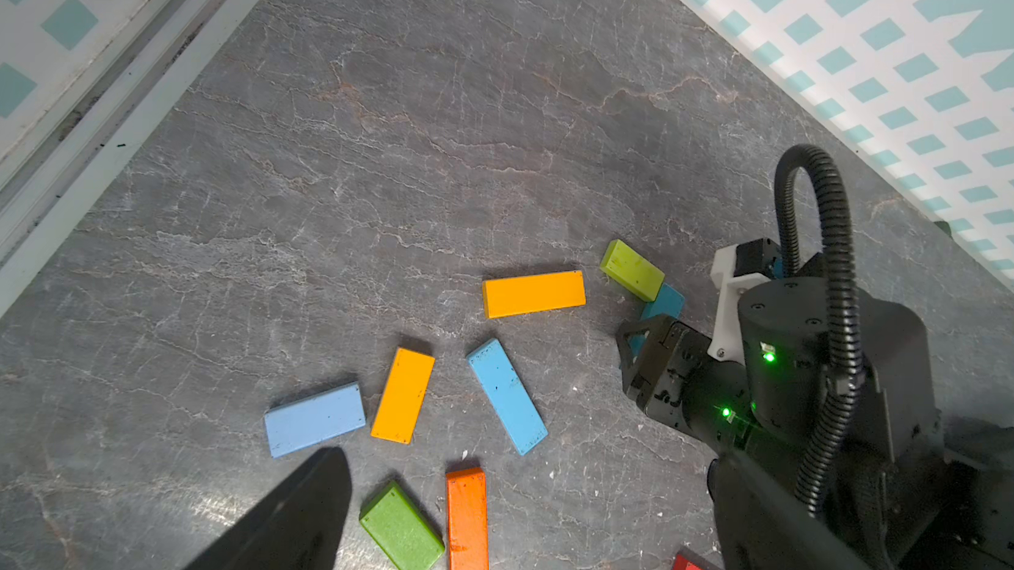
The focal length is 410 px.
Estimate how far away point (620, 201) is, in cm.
41.0
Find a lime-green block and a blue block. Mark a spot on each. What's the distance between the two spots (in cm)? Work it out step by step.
Lime-green block: pixel (622, 263), depth ≈ 38.5 cm
Blue block: pixel (488, 360), depth ≈ 32.9 cm
Gap across the image ≈ 14.0 cm
Depth gap = 38.5 - 32.9 = 5.6 cm
Straight-line distance = √(gap across the image² + depth gap²) = √(14.0² + 5.6²) = 15.1 cm
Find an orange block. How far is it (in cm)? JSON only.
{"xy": [464, 483], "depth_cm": 31.1}
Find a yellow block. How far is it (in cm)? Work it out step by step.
Pixel: (525, 294)
Edges: (484, 300), (583, 287)
Apparent span = √((583 - 484)² + (300 - 287)²) = 100 px
Physical span ≈ 9.0 cm
Distance from the camera = focal length · physical span / apparent span = 410 · 9.0 / 100 = 36.9 cm
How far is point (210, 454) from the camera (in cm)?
27.2
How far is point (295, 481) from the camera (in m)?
0.081
